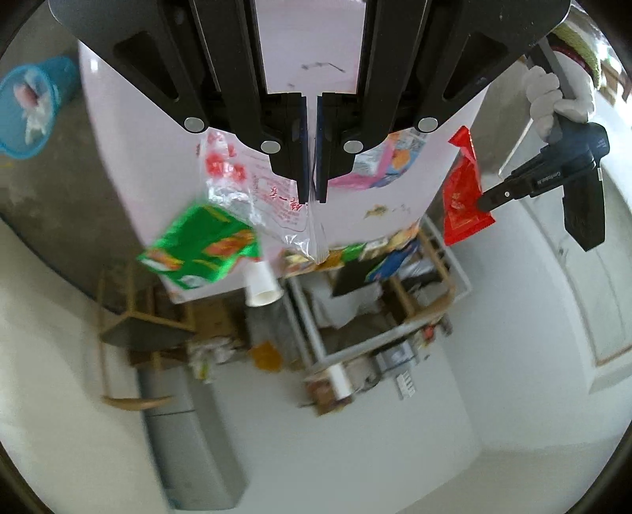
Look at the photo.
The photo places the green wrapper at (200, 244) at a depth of 371 mm.
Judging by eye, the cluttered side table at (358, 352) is 1070 mm from the camera.
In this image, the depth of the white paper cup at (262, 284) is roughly 469 mm.
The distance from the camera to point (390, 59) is 43 mm.
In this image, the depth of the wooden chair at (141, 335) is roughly 810 mm.
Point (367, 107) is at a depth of 61 mm.
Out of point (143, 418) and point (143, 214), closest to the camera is point (143, 214).
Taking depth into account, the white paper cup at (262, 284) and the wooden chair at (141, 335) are 767 mm apart.
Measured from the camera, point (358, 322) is 2132 mm away.
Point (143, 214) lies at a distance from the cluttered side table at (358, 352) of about 1053 mm.
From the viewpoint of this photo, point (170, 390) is 1385 mm away.
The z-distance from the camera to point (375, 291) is 1603 mm.
